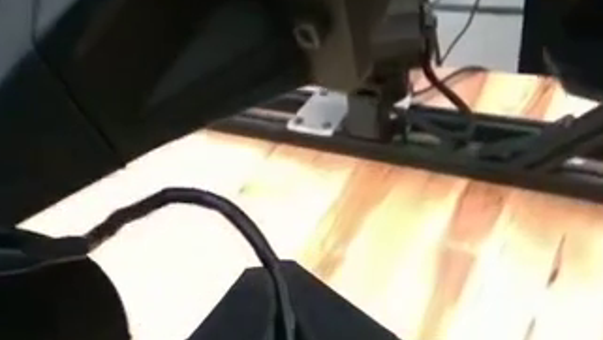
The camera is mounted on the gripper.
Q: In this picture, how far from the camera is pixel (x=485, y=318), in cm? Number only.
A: 43.1
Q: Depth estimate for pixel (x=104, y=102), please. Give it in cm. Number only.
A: 8.3
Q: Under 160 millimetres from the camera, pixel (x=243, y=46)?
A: yep
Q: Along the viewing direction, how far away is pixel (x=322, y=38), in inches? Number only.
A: 3.8
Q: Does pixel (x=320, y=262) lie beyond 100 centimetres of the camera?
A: nope
